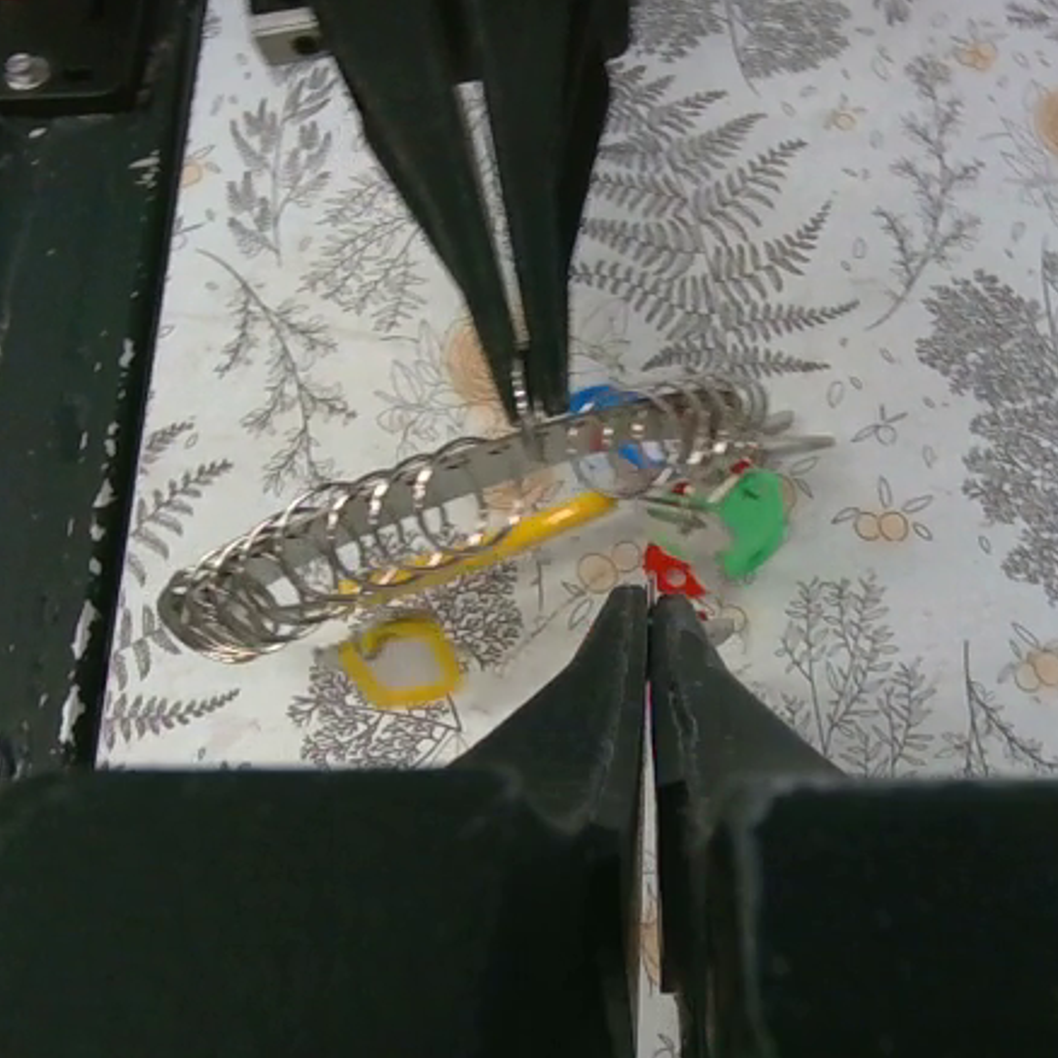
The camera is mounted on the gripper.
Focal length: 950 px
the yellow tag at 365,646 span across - 28 millimetres
